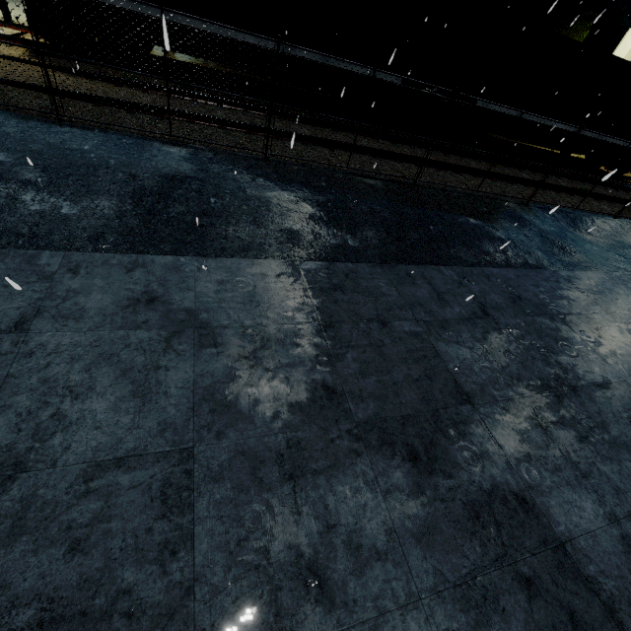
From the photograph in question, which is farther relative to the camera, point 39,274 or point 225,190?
point 225,190

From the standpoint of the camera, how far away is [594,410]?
147 inches

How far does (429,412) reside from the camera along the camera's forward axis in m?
3.16

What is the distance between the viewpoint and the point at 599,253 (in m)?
9.15

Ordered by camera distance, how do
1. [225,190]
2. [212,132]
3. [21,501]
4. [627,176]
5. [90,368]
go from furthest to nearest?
[627,176] > [212,132] > [225,190] > [90,368] > [21,501]

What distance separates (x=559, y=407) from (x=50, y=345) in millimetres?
5250

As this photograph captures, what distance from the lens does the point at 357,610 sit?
6.42 feet

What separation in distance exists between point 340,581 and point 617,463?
3.18m

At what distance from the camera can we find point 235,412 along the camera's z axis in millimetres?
2695

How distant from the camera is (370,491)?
2.49 meters

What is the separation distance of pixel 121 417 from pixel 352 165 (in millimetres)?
8099

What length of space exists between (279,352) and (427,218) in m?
5.68

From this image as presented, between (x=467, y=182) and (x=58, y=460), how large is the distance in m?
11.2

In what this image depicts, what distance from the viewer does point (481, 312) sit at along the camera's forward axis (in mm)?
4684

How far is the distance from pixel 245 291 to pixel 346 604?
2988mm

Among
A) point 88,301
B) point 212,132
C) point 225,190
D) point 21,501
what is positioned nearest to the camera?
point 21,501

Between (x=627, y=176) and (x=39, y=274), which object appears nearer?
(x=39, y=274)

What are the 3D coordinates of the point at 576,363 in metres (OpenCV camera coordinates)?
(3.56, 0.65, 4.31)

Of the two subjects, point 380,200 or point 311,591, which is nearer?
point 311,591

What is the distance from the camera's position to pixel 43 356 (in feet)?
8.75

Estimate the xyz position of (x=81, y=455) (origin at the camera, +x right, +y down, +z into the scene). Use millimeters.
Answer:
(-1641, 985, 2211)

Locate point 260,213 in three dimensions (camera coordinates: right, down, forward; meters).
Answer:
(-1.02, -1.90, 5.89)

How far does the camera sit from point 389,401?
124 inches
